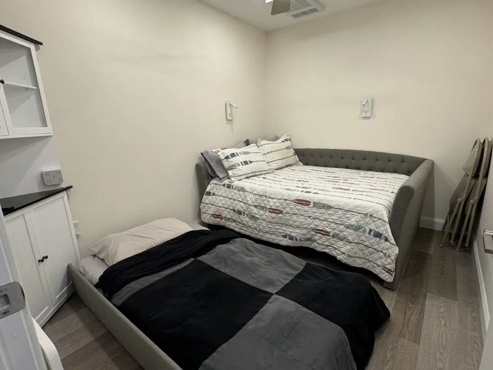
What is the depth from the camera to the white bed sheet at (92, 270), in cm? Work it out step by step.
Edge pixels: (79, 261), (98, 279)
Physical size across the view ≈ 20.1 cm
Apparent size = √((98 - 79)² + (279 - 261)²) = 26 px
Focal length ≈ 260 px
Depth = focal length × physical size / apparent size = 260 × 20.1 / 26 = 201.0 cm
